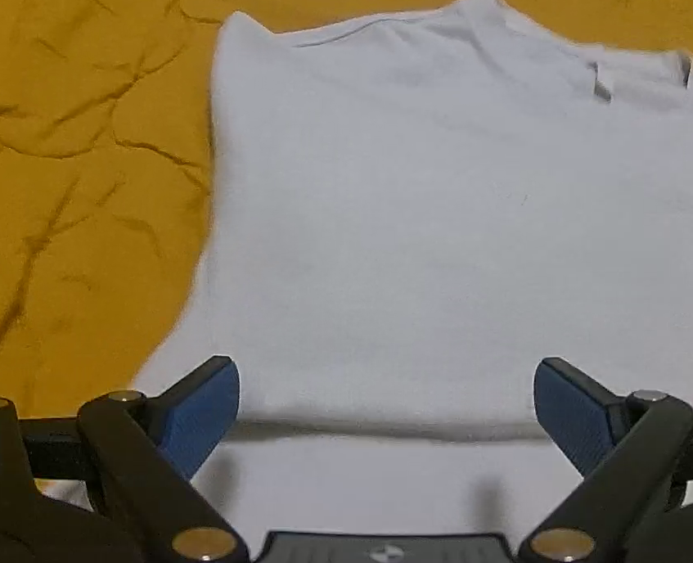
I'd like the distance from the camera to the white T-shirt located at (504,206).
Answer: Approximately 28.0 centimeters
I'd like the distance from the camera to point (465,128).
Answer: Approximately 31.3 centimeters
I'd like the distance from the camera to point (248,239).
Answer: Approximately 24.3 centimeters
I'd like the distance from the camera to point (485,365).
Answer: Approximately 22.2 centimeters
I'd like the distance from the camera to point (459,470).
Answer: Approximately 19.2 centimeters
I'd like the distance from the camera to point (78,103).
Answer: Approximately 27.6 centimeters
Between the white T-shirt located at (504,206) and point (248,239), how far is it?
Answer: Approximately 12.0 centimeters
